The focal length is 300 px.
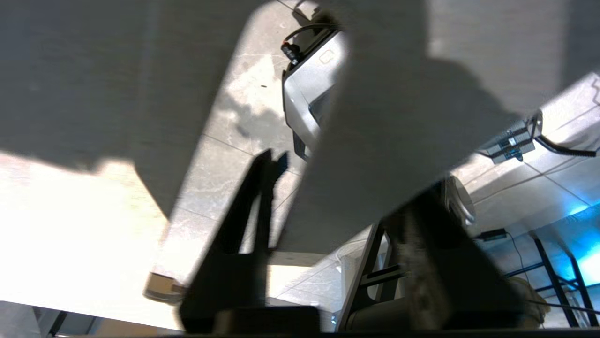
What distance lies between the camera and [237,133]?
3.830ft

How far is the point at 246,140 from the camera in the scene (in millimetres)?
1192

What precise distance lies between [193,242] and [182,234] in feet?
0.323

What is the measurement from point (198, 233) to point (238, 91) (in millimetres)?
1024

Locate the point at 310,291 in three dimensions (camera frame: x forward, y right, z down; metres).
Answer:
(2.210, 0.066, 0.893)

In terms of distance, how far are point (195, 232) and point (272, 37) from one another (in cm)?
124.8

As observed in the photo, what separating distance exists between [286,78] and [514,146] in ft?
1.893

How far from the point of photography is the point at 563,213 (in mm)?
1289

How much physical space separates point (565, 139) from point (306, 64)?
971mm

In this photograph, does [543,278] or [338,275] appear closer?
[543,278]

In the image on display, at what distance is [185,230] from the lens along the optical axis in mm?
1736

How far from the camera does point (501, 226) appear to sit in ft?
4.634

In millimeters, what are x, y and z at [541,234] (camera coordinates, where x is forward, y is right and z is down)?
(1401, 1116, 303)

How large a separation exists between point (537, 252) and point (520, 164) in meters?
0.642

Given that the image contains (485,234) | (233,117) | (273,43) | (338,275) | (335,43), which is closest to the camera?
(335,43)

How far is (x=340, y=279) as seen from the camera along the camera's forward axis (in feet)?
6.583

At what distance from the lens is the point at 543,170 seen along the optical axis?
114.1cm

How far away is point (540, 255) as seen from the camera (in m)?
1.468

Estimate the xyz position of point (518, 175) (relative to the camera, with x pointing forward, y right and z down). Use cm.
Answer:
(117.2, 84.1, 2.8)

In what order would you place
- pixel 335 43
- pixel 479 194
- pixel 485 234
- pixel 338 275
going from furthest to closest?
pixel 338 275 → pixel 485 234 → pixel 479 194 → pixel 335 43

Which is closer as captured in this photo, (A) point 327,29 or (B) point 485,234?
(A) point 327,29

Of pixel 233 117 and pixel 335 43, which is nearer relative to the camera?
pixel 335 43

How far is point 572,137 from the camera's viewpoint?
1.025 m
